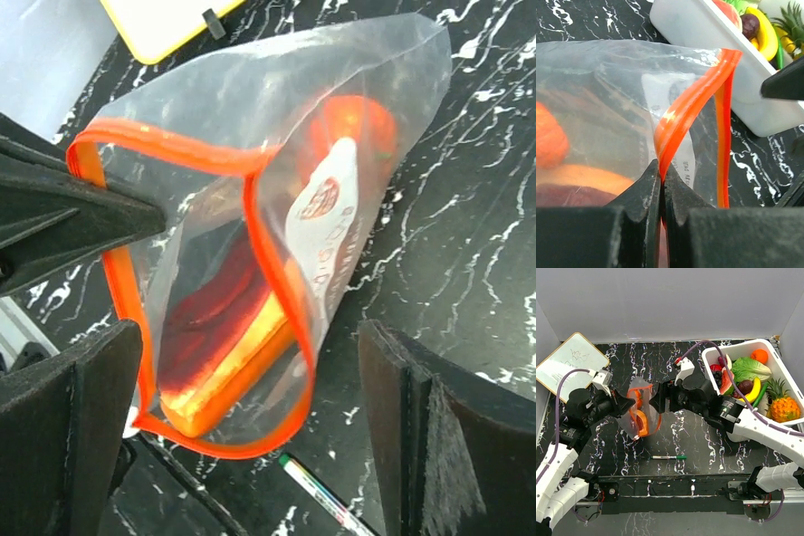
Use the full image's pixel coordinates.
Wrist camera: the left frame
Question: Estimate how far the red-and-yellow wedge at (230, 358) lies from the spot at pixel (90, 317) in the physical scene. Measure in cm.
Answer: Close to 32.0 centimeters.

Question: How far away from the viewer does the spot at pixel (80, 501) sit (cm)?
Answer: The depth is 9.8 centimeters.

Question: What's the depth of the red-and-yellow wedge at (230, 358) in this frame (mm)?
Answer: Its depth is about 254 millimeters.

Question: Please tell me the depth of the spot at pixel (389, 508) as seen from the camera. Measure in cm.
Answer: About 11.1 centimeters.

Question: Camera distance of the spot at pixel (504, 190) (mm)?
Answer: Its depth is about 374 millimeters.

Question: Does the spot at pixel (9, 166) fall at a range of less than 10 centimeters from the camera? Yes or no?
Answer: no

